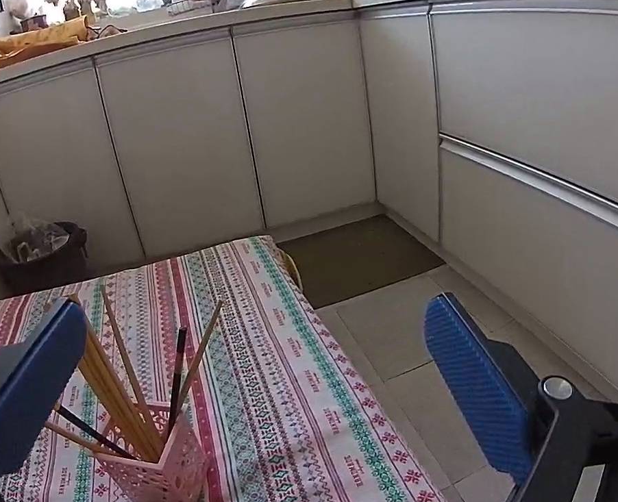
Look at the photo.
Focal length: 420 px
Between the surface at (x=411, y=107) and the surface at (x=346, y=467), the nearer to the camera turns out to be the surface at (x=346, y=467).
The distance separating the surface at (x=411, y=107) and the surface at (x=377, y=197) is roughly 0.435 meters.
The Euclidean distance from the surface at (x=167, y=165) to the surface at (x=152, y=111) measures 0.168 meters.
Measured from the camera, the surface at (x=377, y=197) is 1.457 meters away.
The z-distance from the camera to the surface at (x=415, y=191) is 1.193 meters.
